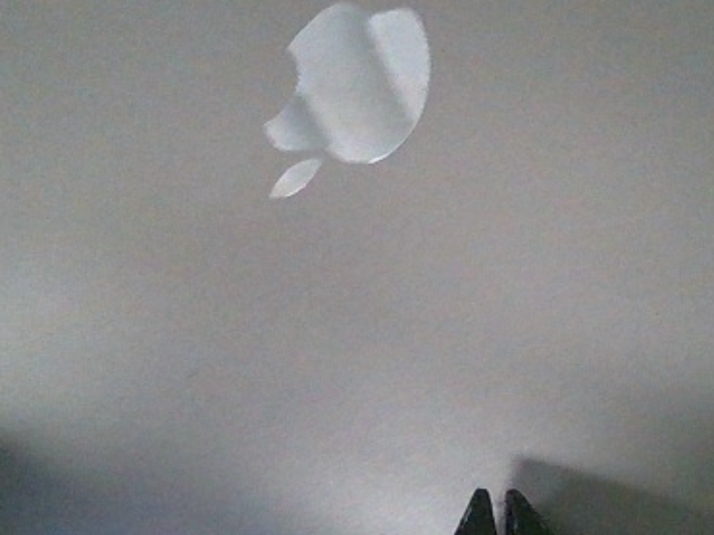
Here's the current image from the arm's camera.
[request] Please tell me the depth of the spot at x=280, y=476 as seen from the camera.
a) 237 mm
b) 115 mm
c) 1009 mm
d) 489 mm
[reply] b
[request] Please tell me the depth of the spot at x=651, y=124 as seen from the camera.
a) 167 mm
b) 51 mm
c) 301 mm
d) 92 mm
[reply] d
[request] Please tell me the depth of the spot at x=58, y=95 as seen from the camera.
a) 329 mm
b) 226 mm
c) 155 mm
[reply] c
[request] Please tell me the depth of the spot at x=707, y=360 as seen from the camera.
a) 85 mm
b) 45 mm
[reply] a
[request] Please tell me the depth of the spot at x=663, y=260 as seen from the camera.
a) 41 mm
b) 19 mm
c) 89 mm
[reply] c
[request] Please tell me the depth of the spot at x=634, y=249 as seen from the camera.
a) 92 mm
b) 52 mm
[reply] a
